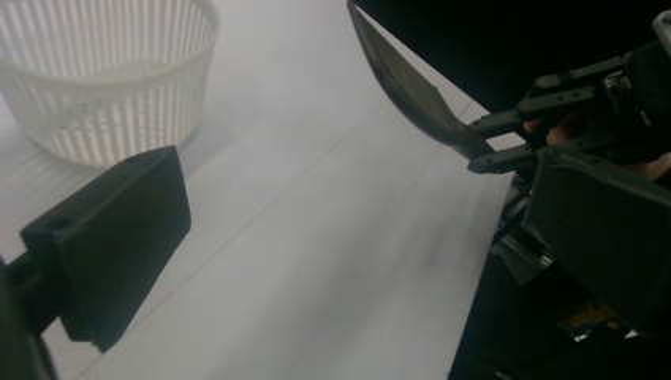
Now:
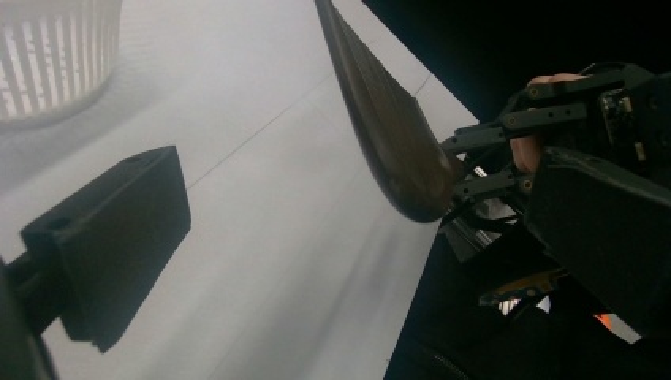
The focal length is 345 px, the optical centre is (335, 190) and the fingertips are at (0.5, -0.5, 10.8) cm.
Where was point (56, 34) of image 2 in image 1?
[159, 97]
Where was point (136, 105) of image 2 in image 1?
[216, 147]
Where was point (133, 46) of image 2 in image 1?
[213, 100]
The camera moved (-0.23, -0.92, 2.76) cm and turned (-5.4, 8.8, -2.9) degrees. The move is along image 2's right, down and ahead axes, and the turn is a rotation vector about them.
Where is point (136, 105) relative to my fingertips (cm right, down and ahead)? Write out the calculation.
Same point in image 1: (216, 147)
Lens distortion: small
Corrected for the turn = (216, 147) rotated by (5.4, -8.8, 2.9) degrees = (153, 101)
Disparity in x = 153 - 136 = 17 px
Pixels from centre = 153 - 335 = -182 px
Depth = (focal length * move right - pixels from centre * move ahead) / disparity = (345 * (-0.23) - (-182) * 2.76) / 17 = (-79.35 - (-502.32)) / 17 = 422.97 / 17 = 24.9 cm
Right of the camera ~ -14.5 cm
Down from the camera ~ -6.2 cm
Offset = (right, down, depth) - fingertips = (-14.5, -6.2, 24.9) - (0.5, -0.5, 10.8) = (-15.0, -5.7, 14.1) cm
Between the fingers? no
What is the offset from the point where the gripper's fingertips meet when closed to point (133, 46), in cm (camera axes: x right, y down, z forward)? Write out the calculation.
Same point in image 1: (213, 100)
Lens distortion: small, but the point shifts too little to triangulate reliably
Estimated depth ~ 26.5 cm
Right of the camera ~ -15.7 cm
Down from the camera ~ -11.2 cm
Offset = (right, down, depth) - fingertips = (-15.7, -11.2, 26.5) - (0.5, -0.5, 10.8) = (-16.2, -10.7, 15.7) cm
Between the fingers? no
